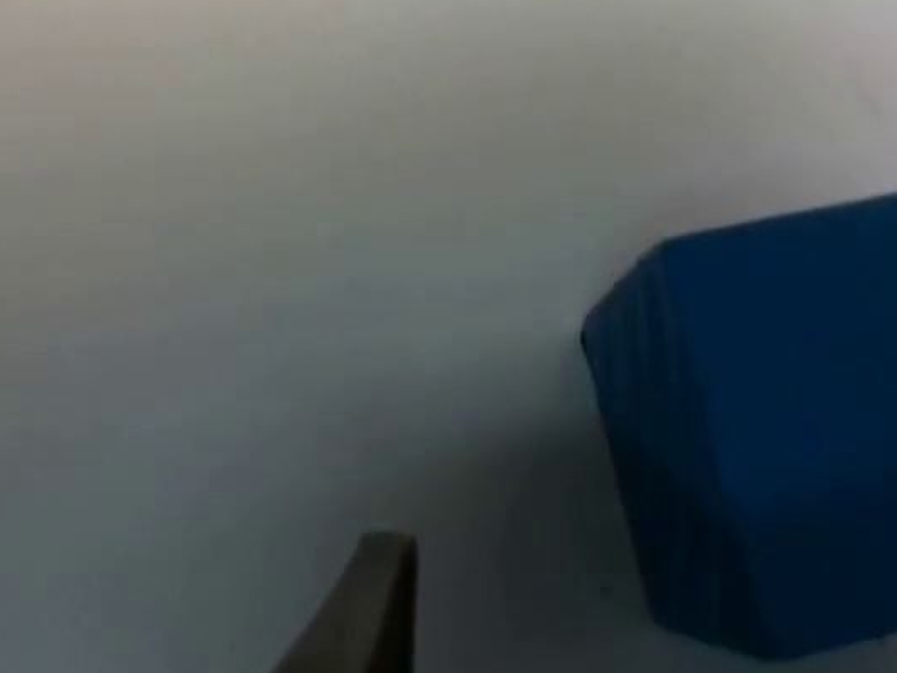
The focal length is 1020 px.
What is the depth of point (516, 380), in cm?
16.9
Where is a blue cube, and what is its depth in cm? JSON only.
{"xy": [806, 424], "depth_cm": 11.7}
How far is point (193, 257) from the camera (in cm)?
16.9
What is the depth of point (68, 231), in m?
0.168
